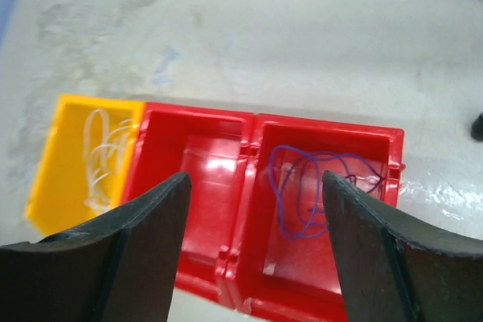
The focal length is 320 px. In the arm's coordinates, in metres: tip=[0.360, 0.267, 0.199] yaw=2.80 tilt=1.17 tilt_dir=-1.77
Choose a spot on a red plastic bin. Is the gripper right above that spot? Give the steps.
Red plastic bin: pixel (282, 280)
Where the gripper would land: (316, 205)
Gap right in the picture ≈ -0.038 m
Gap up in the picture ≈ -0.073 m
Picture right, in the arm's axes = (cos(yaw), sin(yaw)) = (cos(2.80), sin(2.80)) = (-0.942, 0.335)
Picture up, in the arm's axes = (-sin(yaw), cos(yaw)) = (-0.335, -0.942)
Move = gap right × picture right + gap up × picture up = -0.038 × (-0.942, 0.335) + (-0.073) × (-0.335, -0.942) = (0.060, 0.056) m
New position = tip + move = (0.360, 0.267) + (0.060, 0.056) = (0.420, 0.323) m
Distance to move = √(0.060² + 0.056²) = 0.082 m
Lined up (within 0.02 m)? 0.082 ≥ 0.02, so no
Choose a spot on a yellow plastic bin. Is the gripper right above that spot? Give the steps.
Yellow plastic bin: pixel (80, 179)
Where the gripper would land: (316, 205)
Gap right in the picture ≈ -0.280 m
Gap up in the picture ≈ 0.036 m
Picture right, in the arm's axes = (cos(yaw), sin(yaw)) = (cos(2.80), sin(2.80)) = (-0.942, 0.335)
Picture up, in the arm's axes = (-sin(yaw), cos(yaw)) = (-0.335, -0.942)
Move = gap right × picture right + gap up × picture up = -0.280 × (-0.942, 0.335) + 0.036 × (-0.335, -0.942) = (0.252, -0.128) m
New position = tip + move = (0.360, 0.267) + (0.252, -0.128) = (0.612, 0.139) m
Distance to move = √(0.252² + (-0.128)²) = 0.283 m
Lined up (within 0.02 m)? 0.283 ≥ 0.02, so no
